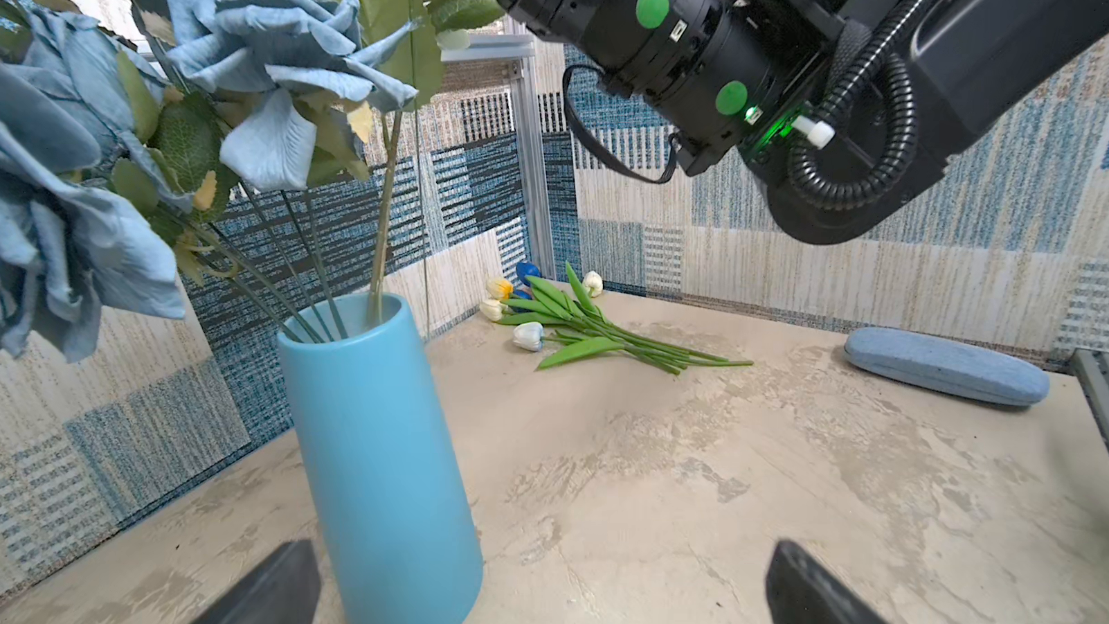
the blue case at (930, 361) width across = 0.054 m
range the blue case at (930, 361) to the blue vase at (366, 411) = 0.539 m
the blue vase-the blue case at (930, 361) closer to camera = the blue vase
